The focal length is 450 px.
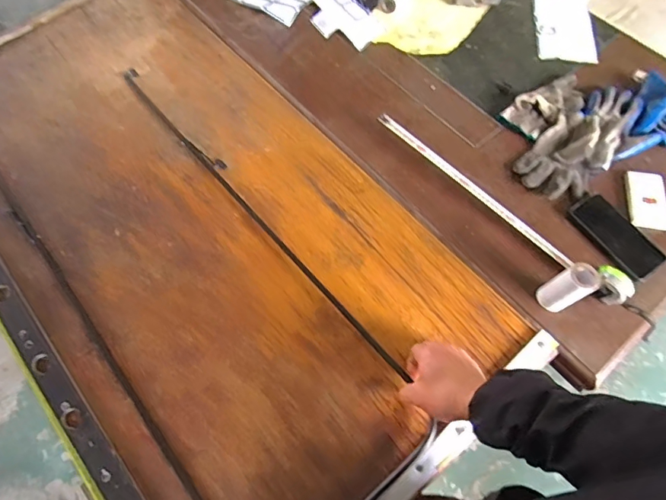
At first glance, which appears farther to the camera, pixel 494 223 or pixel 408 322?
pixel 494 223

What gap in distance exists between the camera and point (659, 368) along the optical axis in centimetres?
147.2

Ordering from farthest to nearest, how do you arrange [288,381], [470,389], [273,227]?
[273,227] > [288,381] > [470,389]

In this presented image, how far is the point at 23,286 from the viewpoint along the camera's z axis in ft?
2.307

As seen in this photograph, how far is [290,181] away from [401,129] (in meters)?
0.225

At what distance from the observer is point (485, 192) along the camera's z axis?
2.607 ft

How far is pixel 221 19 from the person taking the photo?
0.989 meters

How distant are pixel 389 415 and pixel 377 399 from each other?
0.088ft

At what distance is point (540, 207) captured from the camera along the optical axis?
31.62 inches

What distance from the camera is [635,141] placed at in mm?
861

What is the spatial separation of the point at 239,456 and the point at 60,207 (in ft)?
1.755

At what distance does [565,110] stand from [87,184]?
919 mm

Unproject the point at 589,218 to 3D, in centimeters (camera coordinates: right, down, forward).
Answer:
(43.6, -5.4, 79.5)

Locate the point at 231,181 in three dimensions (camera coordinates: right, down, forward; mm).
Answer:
(-191, -128, 817)

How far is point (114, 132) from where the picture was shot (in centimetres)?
85.3

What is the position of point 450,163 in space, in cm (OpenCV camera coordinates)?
(20.9, -15.4, 81.3)

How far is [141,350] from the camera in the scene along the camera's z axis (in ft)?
2.200

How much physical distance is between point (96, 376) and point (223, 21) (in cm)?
78.6

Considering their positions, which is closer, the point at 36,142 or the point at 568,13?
the point at 36,142

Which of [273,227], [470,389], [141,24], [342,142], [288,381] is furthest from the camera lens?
[141,24]

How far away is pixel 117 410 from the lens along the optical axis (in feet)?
2.088

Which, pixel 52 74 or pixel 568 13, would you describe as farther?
pixel 568 13

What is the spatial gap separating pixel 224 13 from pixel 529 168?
0.736m
